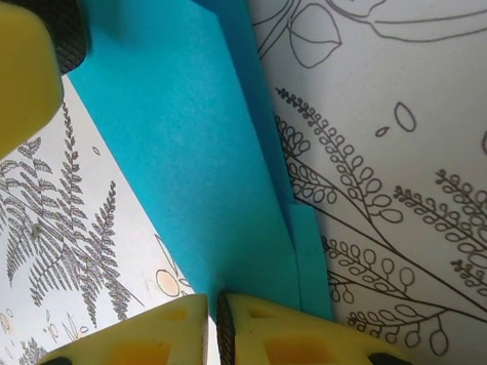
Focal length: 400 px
Q1. Compute the distance from the fingertips to the paper @ (397, 19). Give it in inches. No need to be exact. Number only.
A1. 3

